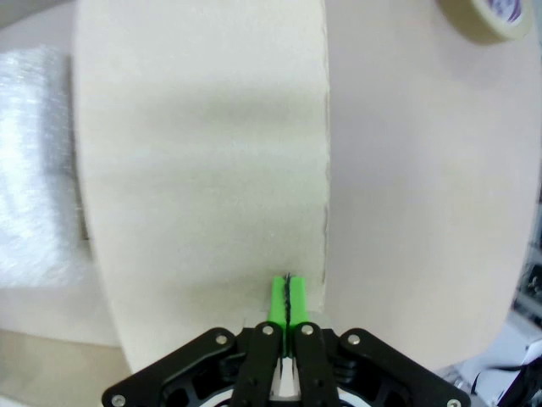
[INFO] greater camera distance (pixel [152, 45], pixel [498, 267]): pixel [498, 267]
[INFO] greater camera distance (pixel [441, 287], pixel [455, 54]): pixel [441, 287]
[INFO] pixel [91, 192] distance from lens (meters): 0.135
[INFO] camera range to pixel [290, 13] (meters): 0.120
[INFO] Euclidean pixel [498, 267]–pixel [152, 45] (meters): 0.427
[INFO] Euclidean distance pixel [91, 192] to pixel [284, 107] (meters): 0.105
[INFO] pixel [284, 107] distance to camera (meters): 0.133
